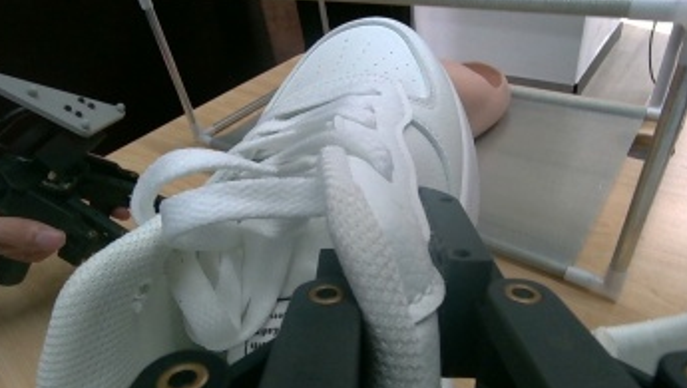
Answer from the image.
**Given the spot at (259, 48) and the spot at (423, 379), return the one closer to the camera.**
In this photo, of the spot at (259, 48) and the spot at (423, 379), the one closer to the camera is the spot at (423, 379).

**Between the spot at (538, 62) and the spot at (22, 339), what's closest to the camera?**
Of the spot at (538, 62) and the spot at (22, 339), nearest the camera position is the spot at (22, 339).

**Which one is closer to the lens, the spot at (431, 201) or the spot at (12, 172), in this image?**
Of the spot at (431, 201) and the spot at (12, 172), the one in front from the camera's view is the spot at (431, 201).

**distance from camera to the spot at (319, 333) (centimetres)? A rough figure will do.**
From the lens, the spot at (319, 333) is about 6 centimeters away.

